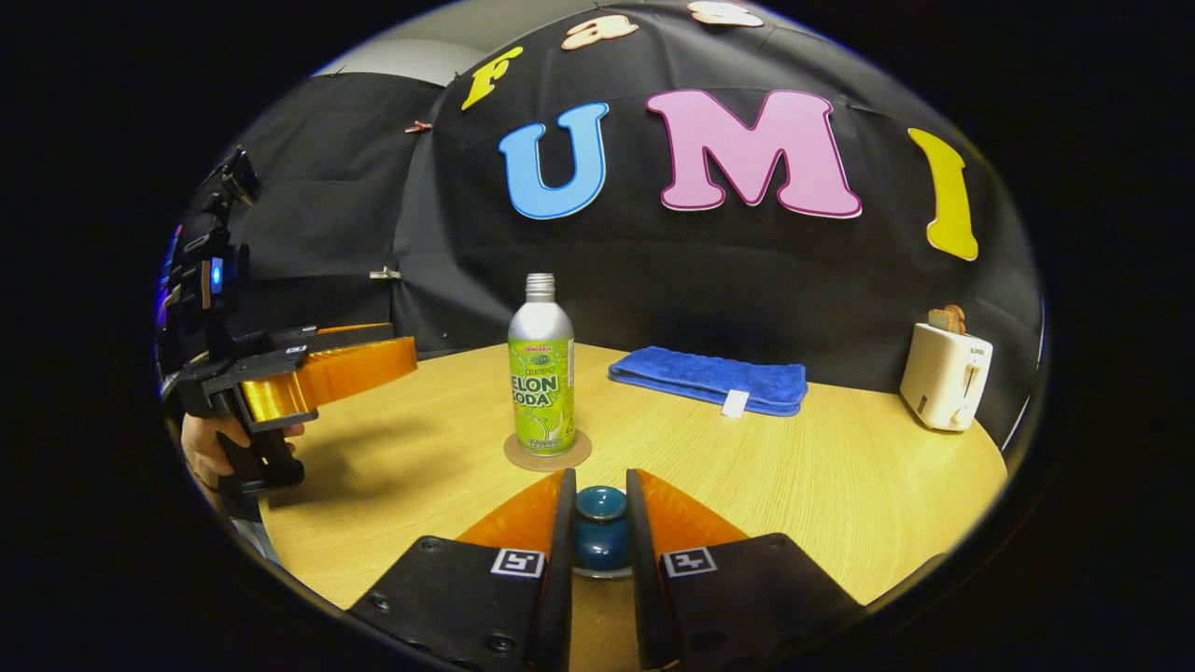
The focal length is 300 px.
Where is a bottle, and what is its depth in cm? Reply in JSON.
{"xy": [537, 337], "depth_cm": 24.8}
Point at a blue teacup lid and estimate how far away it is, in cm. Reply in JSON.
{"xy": [599, 500], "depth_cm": 11.1}
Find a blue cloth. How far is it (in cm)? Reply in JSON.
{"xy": [698, 376], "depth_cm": 47.3}
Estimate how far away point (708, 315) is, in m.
0.546
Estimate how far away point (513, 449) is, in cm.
28.1
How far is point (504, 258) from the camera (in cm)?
76.8
